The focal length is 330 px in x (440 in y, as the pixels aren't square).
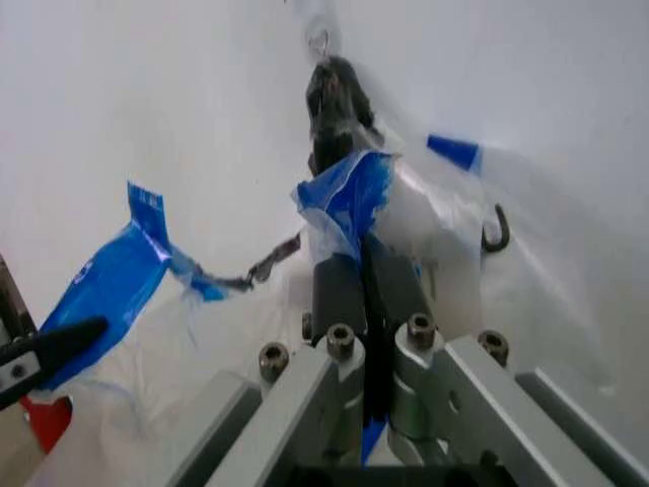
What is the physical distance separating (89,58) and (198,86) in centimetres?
19.1

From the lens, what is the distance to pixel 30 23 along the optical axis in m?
0.496

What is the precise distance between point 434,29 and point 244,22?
20.8 centimetres

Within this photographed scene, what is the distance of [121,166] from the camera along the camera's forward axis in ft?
1.667

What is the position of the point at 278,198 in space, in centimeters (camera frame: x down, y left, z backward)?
(-4.3, 5.1, -41.9)

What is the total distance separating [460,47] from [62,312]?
354mm

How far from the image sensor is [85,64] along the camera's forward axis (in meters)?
0.478

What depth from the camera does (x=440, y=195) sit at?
283 mm

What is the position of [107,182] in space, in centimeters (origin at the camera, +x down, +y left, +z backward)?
(-7.4, 33.7, -52.7)

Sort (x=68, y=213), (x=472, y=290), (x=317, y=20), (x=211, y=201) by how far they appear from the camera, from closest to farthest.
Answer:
(x=472, y=290), (x=317, y=20), (x=211, y=201), (x=68, y=213)

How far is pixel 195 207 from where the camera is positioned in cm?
47.4

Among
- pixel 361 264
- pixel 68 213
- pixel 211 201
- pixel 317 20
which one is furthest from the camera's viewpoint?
pixel 68 213

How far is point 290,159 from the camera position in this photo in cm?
39.9

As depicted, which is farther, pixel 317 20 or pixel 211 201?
pixel 211 201

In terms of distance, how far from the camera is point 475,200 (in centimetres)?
27.3

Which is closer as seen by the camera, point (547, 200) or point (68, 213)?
point (547, 200)

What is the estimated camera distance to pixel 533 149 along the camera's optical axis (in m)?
0.307

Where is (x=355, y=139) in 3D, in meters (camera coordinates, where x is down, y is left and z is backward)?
(-0.074, -0.035, -0.313)

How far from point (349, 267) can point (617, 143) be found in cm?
31.0

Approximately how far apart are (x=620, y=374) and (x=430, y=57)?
30.7cm

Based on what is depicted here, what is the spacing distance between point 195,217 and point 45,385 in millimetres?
311

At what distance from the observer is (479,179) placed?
0.284m

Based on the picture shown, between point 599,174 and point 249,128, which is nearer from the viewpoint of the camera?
point 599,174
